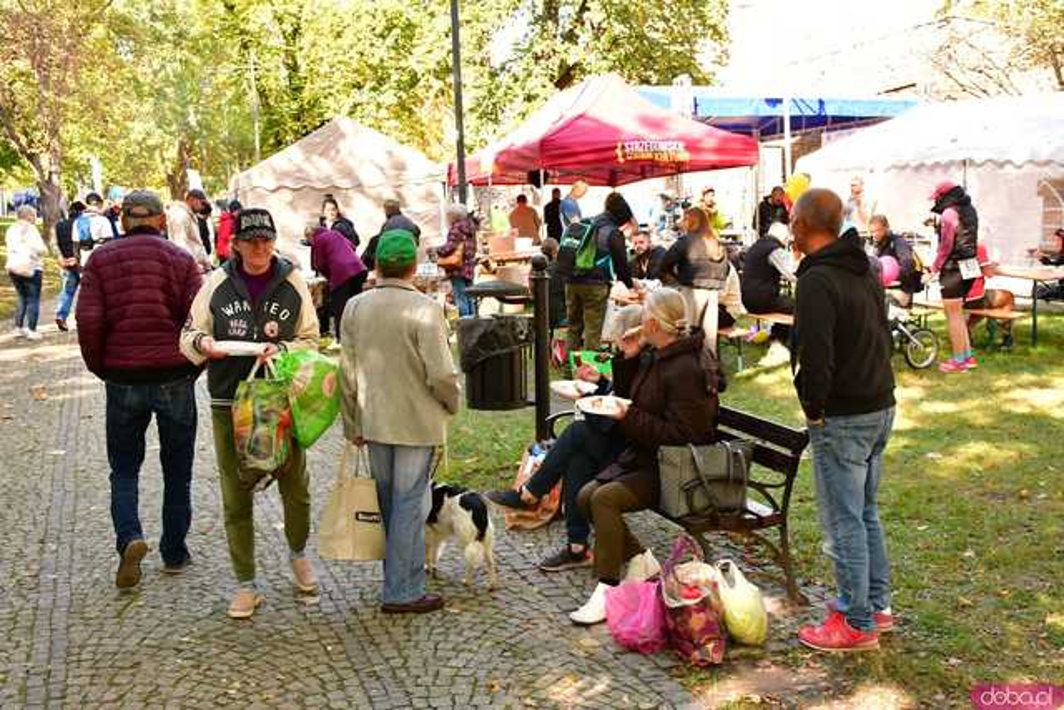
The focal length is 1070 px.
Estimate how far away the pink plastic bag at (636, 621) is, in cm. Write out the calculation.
Edges: (637, 579), (637, 652)
Real span ≈ 30.6 cm
Apparent span = 652 − 579 = 73 px
Distance from the camera = focal length × real span / apparent span = 1070 × 30.6 / 73 = 448.5 cm
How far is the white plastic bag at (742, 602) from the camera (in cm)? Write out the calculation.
Edges: (729, 558), (749, 646)
Real span ≈ 37.0 cm
Apparent span = √((749 − 729)² + (646 − 558)²) = 90 px
Distance from the camera = focal length × real span / apparent span = 1070 × 37.0 / 90 = 439.9 cm
